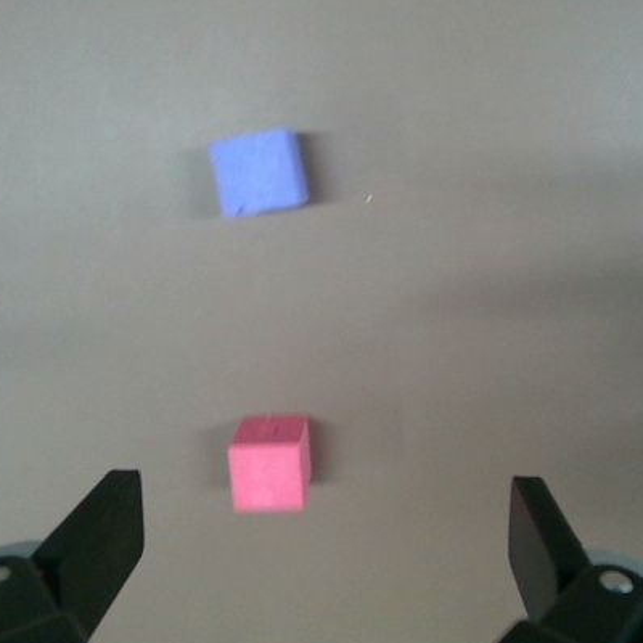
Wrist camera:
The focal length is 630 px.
Query: To line up with the gripper, should the red-pink cube @ (270, 454) travel right or left across the picture?
Result: Right.
Query: camera frame: the location of the red-pink cube @ (270, 454) relative to the purple-blue cube @ (259, 167), as left/right, up/down, forward/back distances? Report lengths in cm.
Result: Right by 0.2 cm, down by 23.1 cm, forward by 4.2 cm.
